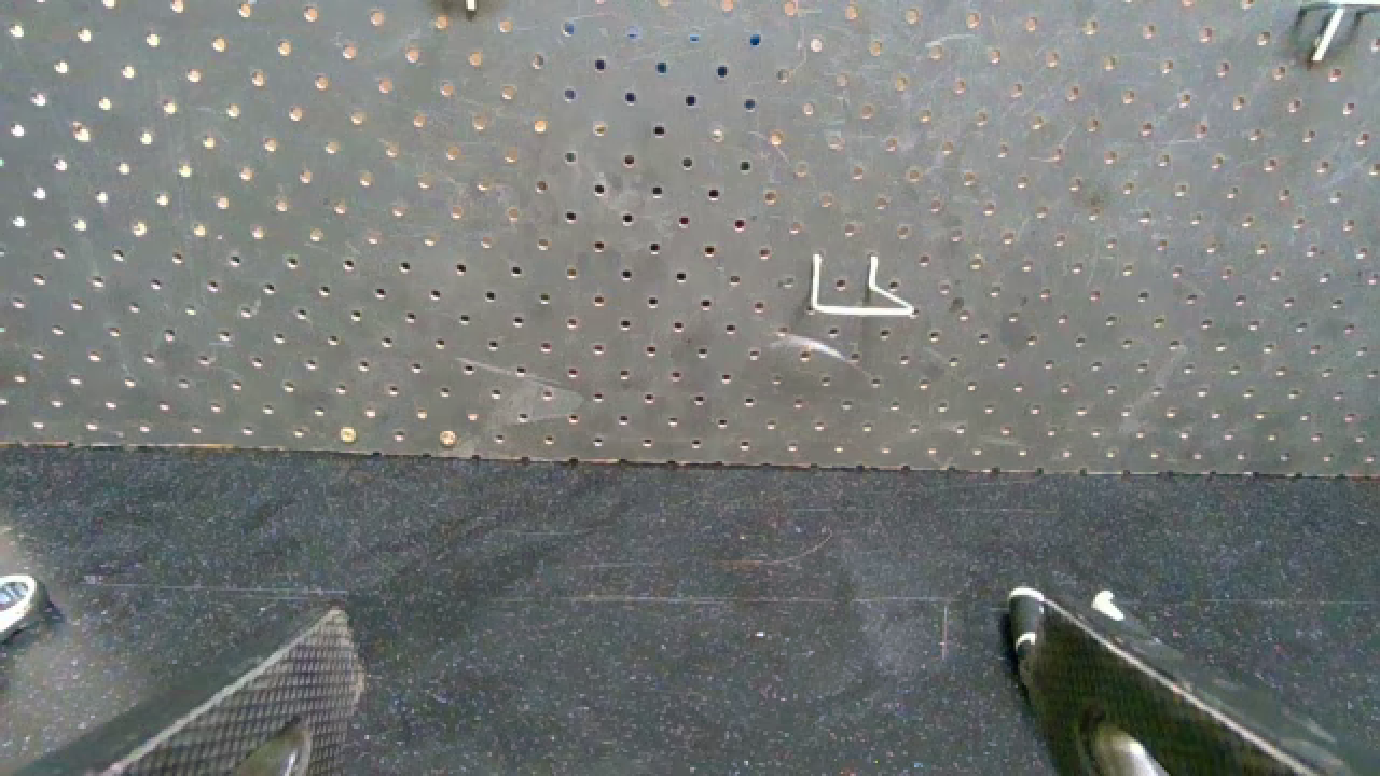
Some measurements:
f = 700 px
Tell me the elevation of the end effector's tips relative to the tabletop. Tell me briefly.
The tips are 150 millimetres up.
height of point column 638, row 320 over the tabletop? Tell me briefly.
Its height is 82 millimetres.
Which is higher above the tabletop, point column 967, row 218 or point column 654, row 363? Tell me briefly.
It's point column 967, row 218.
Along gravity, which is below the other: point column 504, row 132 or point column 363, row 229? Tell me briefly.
It's point column 363, row 229.
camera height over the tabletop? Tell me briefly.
It's 230 millimetres up.
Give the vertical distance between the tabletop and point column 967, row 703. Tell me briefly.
It's 0 millimetres up.
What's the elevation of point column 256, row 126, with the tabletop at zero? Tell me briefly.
It's 165 millimetres up.
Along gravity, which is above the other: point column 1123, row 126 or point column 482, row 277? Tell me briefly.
It's point column 1123, row 126.
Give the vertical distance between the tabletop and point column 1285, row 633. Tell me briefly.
Its height is 0 millimetres.
